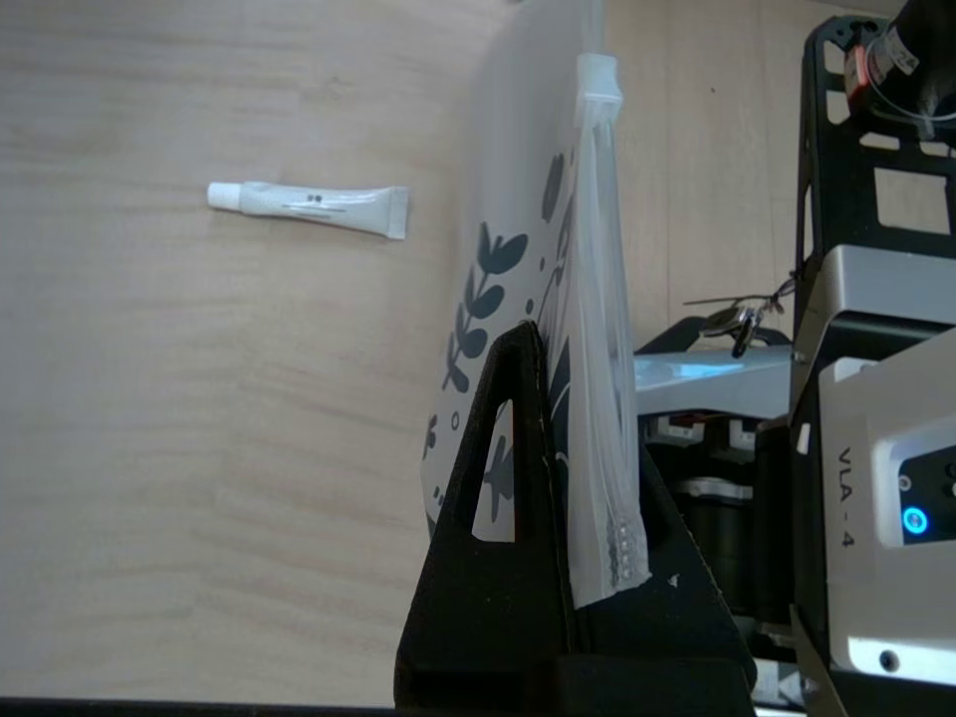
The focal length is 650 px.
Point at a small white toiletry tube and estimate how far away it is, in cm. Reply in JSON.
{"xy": [310, 203], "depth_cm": 24.8}
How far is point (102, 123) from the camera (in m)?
0.26
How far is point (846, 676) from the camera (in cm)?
38.5
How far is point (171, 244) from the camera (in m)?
0.24
